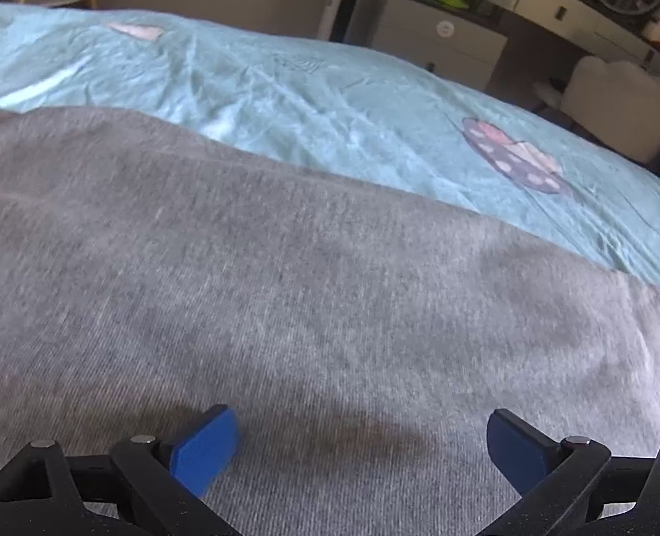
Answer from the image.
**Question:** the depth at the surface at [39, 456]?
**Answer:** About 0.078 m

**Question:** how far between the surface at [620, 94] and the surface at [183, 52]
**Answer:** About 1.224 m

**Question:** Hey, which is nearer the camera, the surface at [183, 52] or the surface at [458, 182]?
**Answer:** The surface at [458, 182]

**Question:** the surface at [620, 94] or the surface at [534, 364] nearer to camera
**Answer:** The surface at [534, 364]

**Question:** So which is further, the surface at [432, 5] or the surface at [478, 397]?
**Answer:** The surface at [432, 5]

**Question:** Please give distance of the surface at [39, 456] from the surface at [432, 5].
**Answer:** About 1.458 m

